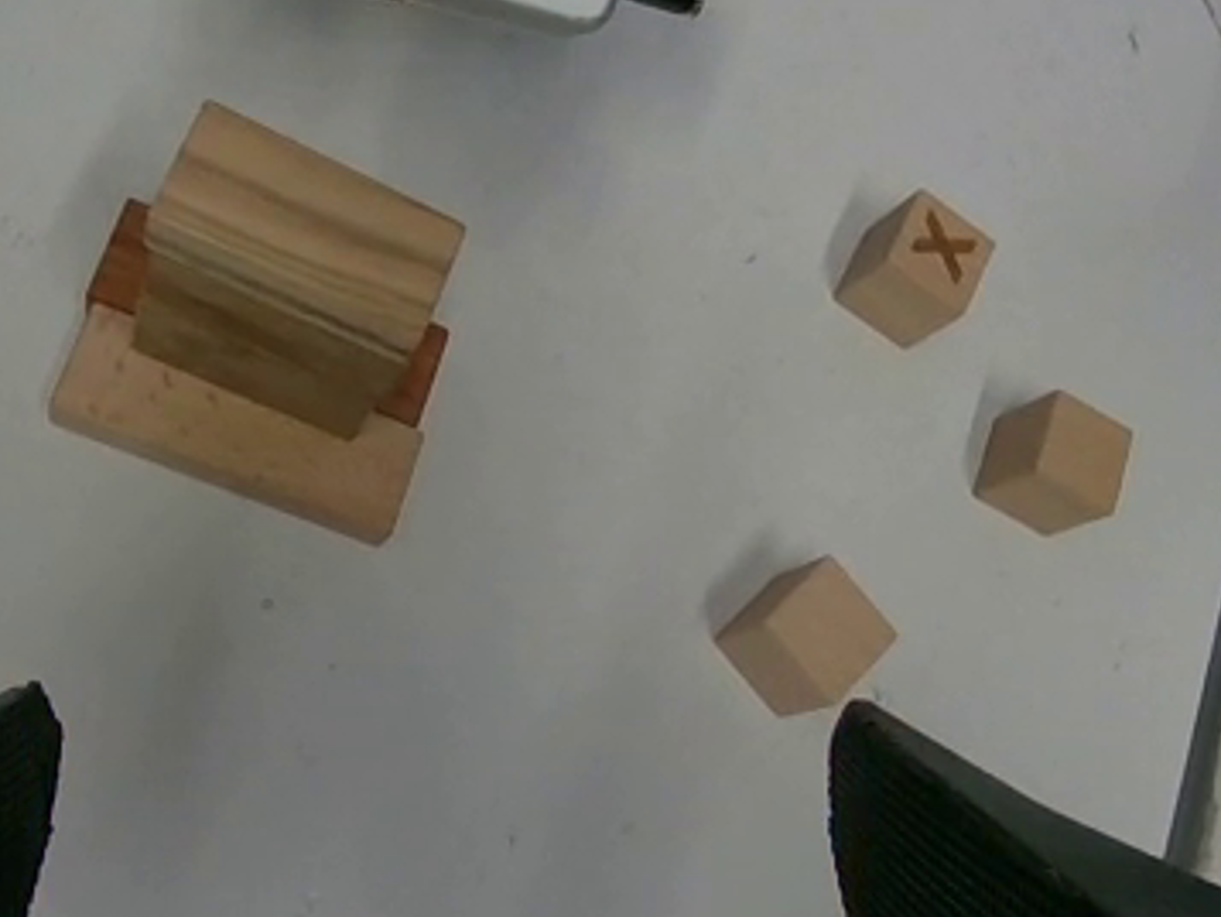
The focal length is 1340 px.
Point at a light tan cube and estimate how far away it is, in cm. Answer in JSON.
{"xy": [808, 638], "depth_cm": 35.6}
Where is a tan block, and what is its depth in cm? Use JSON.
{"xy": [914, 272], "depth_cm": 39.3}
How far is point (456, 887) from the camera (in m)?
0.34
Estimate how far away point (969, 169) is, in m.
0.45
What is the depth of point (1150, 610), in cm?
43.1
